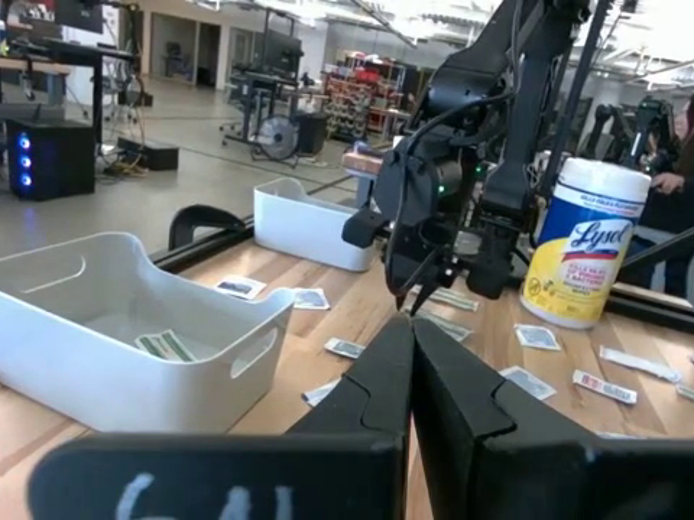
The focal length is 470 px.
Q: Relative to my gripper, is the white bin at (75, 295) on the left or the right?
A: That's left.
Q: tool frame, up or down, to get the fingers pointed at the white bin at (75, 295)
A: You'd move down.
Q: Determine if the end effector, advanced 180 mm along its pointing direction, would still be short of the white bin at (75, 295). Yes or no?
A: yes
